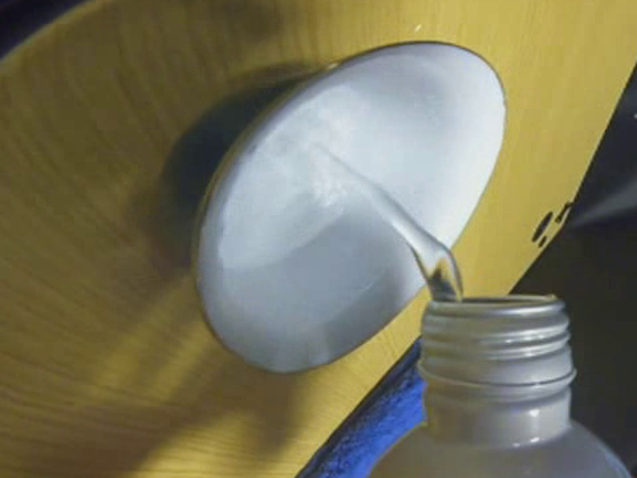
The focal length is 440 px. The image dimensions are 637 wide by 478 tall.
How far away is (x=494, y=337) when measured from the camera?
0.245 ft

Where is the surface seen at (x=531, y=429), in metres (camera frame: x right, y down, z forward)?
(0.041, 0.042, 0.070)

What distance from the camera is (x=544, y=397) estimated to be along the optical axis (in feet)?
0.231

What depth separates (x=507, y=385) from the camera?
7.2 centimetres

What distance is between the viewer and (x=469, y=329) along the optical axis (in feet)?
0.255

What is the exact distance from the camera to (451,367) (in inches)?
3.09

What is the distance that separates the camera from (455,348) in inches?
3.09

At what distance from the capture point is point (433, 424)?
8.2 centimetres

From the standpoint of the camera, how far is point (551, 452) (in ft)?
0.223

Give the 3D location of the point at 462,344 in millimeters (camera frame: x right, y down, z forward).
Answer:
(27, 23, 78)

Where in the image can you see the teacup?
(340, 218)
